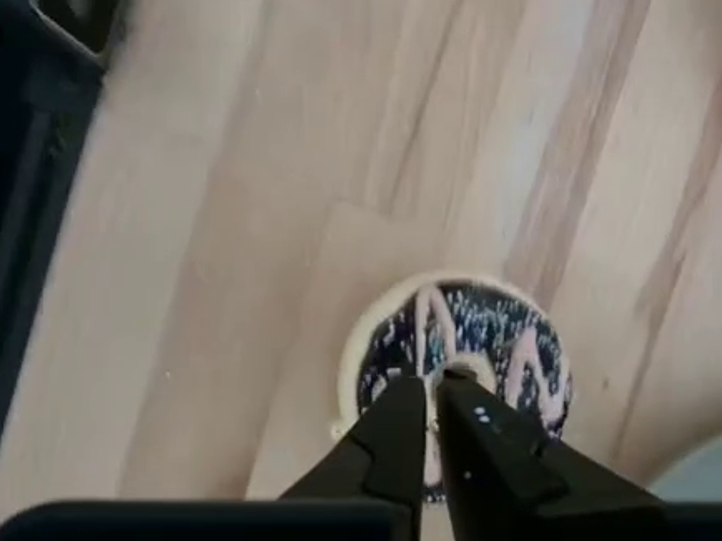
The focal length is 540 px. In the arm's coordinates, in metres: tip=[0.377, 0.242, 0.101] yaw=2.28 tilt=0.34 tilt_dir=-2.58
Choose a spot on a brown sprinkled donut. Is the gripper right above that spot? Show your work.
Brown sprinkled donut: pixel (459, 355)
Spot straight below the gripper: (399, 348)
Gap right in the image ≈ 0.021 m
Gap up in the image ≈ -0.002 m
Image right, in the arm's axes = (cos(yaw), sin(yaw)) = (cos(2.28), sin(2.28)) = (-0.651, 0.759)
Image up, in the arm's axes = (-sin(yaw), cos(yaw)) = (-0.759, -0.651)
Move = gap right · image right + gap up · image up = 0.021 · (-0.651, 0.759) + (-0.002) · (-0.759, -0.651) = (-0.012, 0.017) m
New position = tip + move = (0.377, 0.242) + (-0.012, 0.017) = (0.365, 0.259) m
Distance to move = √((-0.012)² + 0.017²) = 0.021 m
Lined up (within 0.02 m)? 0.021 ≥ 0.02, so no
